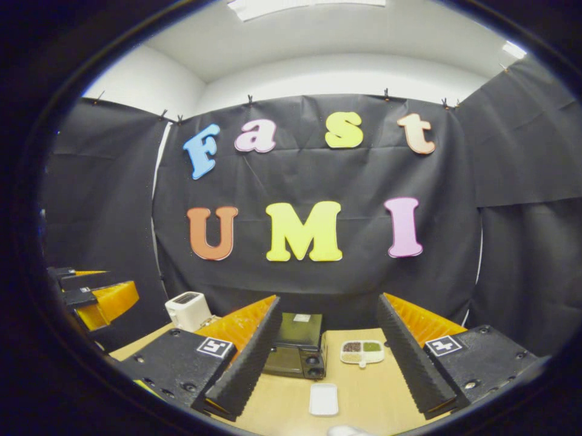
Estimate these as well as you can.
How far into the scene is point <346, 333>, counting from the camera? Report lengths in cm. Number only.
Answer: 67.0
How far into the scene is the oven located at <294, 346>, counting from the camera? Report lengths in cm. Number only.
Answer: 39.9
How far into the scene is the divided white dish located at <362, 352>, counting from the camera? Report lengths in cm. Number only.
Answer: 50.5
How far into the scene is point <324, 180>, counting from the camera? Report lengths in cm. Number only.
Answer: 88.3
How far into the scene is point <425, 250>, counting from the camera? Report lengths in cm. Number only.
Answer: 72.6
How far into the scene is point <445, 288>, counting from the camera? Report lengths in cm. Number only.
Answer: 66.4
